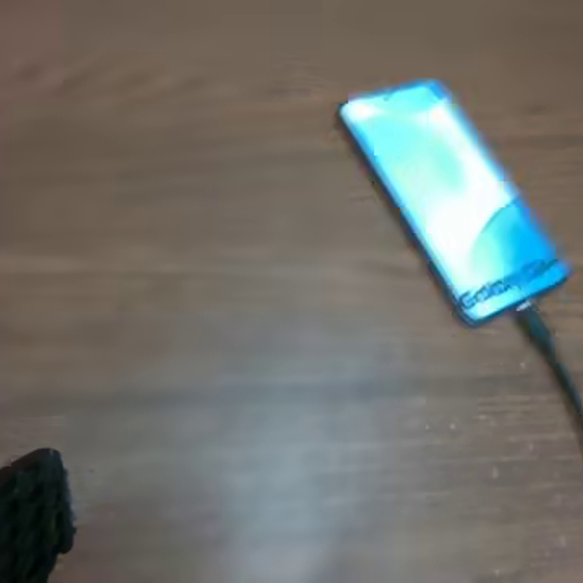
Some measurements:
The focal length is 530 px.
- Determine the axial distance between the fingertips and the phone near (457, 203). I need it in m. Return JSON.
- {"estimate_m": 0.227}
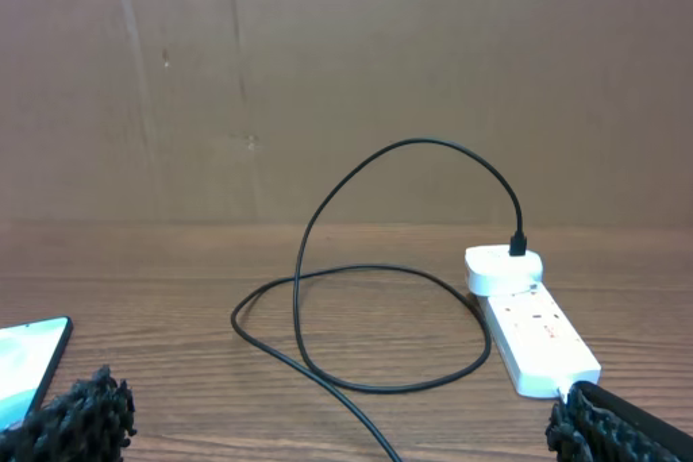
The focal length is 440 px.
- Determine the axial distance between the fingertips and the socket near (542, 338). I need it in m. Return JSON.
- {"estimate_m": 0.221}
